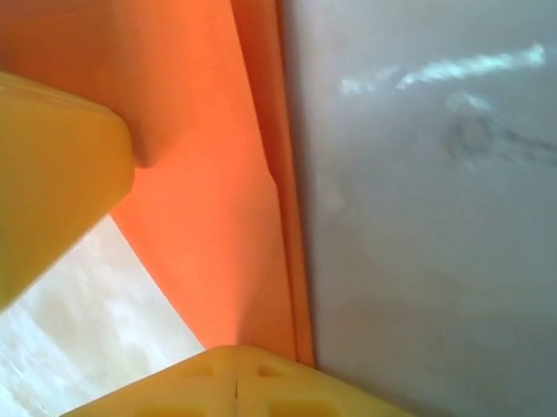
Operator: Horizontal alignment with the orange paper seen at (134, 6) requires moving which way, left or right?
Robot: left
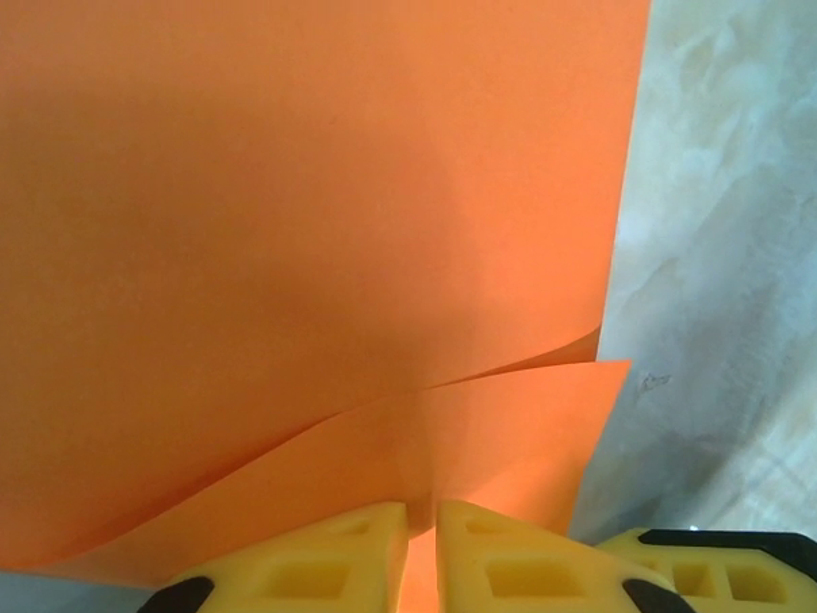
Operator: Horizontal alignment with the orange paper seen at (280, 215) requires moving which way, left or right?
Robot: left
